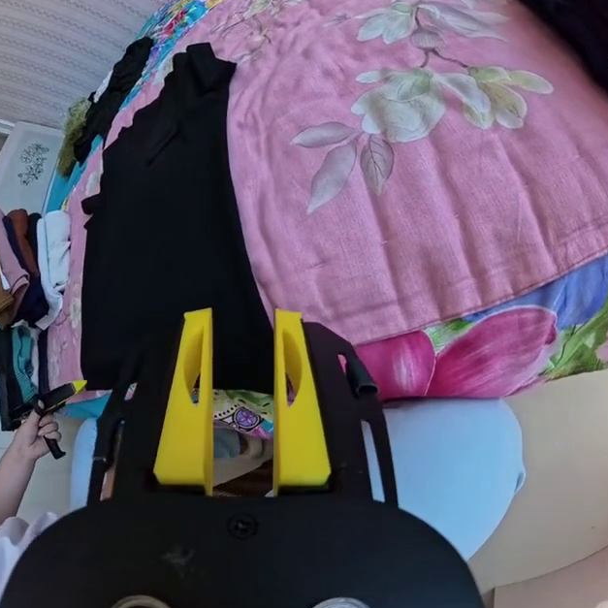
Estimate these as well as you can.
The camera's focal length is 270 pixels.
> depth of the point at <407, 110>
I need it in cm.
16.3cm
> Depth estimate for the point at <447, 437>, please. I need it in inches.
5.8in
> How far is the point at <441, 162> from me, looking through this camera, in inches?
6.0in
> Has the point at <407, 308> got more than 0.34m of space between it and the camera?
no
